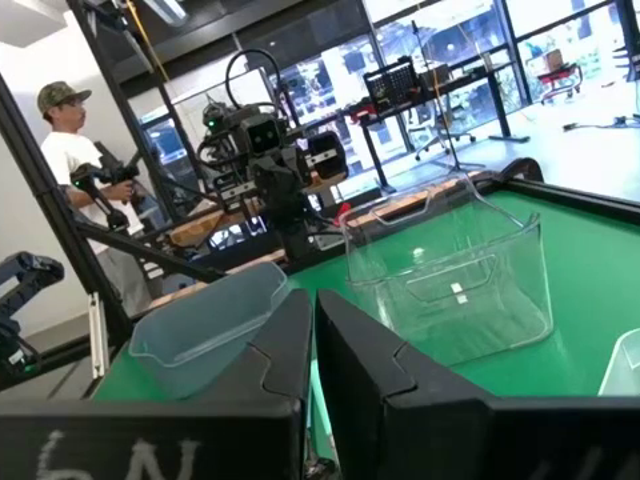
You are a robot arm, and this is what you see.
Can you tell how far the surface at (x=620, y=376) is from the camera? 0.25 meters.
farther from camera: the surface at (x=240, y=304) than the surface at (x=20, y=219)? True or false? False.
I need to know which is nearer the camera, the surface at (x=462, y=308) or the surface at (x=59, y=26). The surface at (x=462, y=308).
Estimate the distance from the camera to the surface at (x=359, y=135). 3.56 meters.
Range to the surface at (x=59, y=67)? 3.25 meters.
